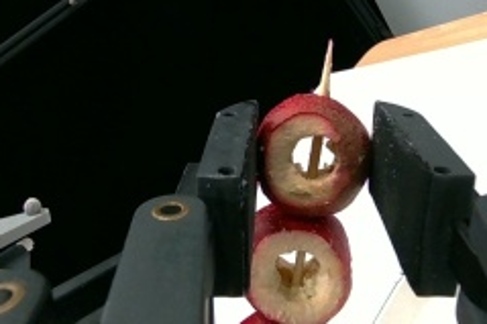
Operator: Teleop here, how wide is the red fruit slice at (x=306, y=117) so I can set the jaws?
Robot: 0.9 inches
